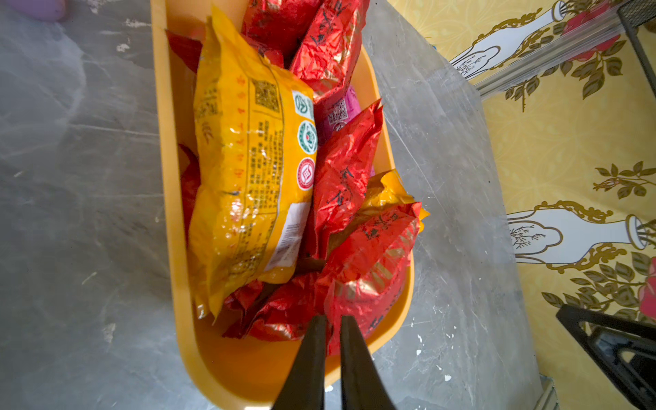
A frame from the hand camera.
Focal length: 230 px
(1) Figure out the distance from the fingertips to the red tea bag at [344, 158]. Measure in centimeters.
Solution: Distance from the claw tips to the red tea bag at [344, 158] is estimated at 8.1 centimeters.
